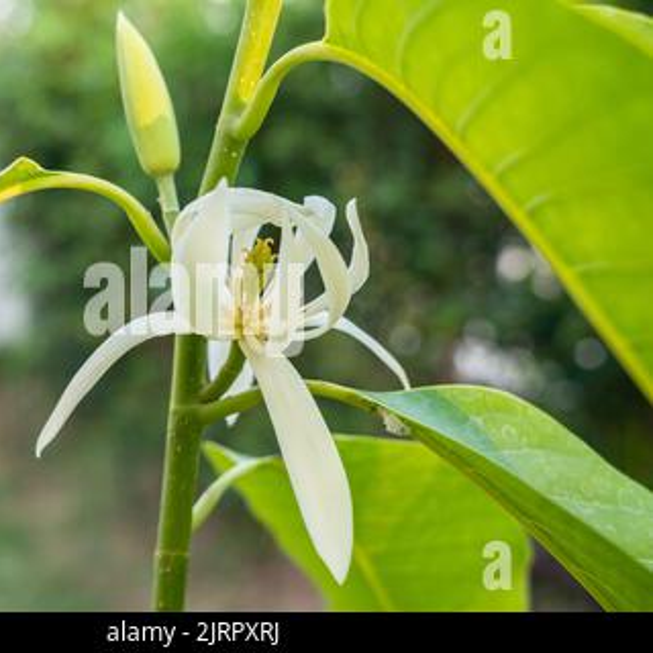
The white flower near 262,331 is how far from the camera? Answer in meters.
0.304 m
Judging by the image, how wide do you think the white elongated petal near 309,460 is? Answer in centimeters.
0.8 cm
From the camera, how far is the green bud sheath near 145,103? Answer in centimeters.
31.6 cm
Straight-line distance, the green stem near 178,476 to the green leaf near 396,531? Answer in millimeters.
85 mm
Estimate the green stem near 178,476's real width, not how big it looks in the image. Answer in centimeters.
0.5 cm
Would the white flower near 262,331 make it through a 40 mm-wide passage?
no
